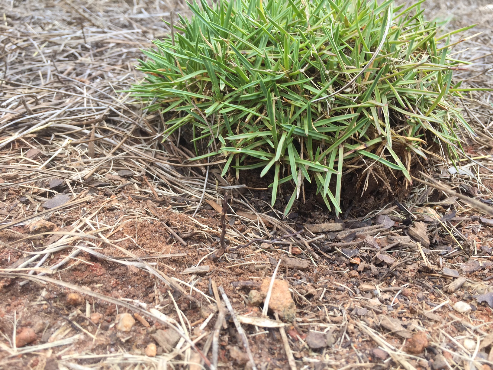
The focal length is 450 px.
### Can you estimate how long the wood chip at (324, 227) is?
0.019 m

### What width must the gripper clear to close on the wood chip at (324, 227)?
0.005 m

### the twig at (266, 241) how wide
0.002 m

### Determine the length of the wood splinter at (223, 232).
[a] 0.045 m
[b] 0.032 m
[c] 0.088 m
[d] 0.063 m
b

